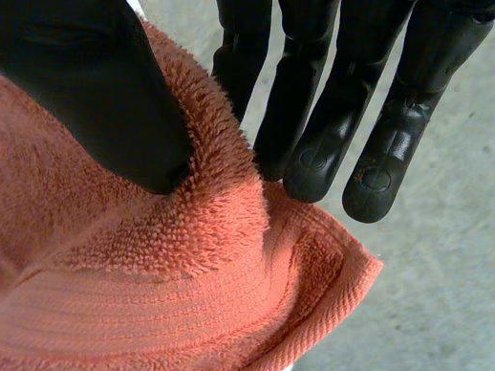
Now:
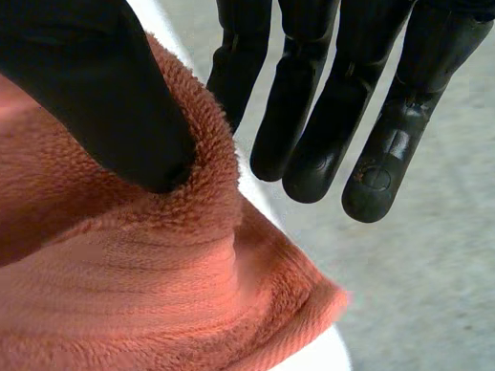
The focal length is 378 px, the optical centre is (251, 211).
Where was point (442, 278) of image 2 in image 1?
[379, 283]
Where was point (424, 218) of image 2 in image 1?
[368, 229]
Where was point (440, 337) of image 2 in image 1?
[373, 333]
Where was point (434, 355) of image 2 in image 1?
[367, 349]
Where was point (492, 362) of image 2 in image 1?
[414, 357]
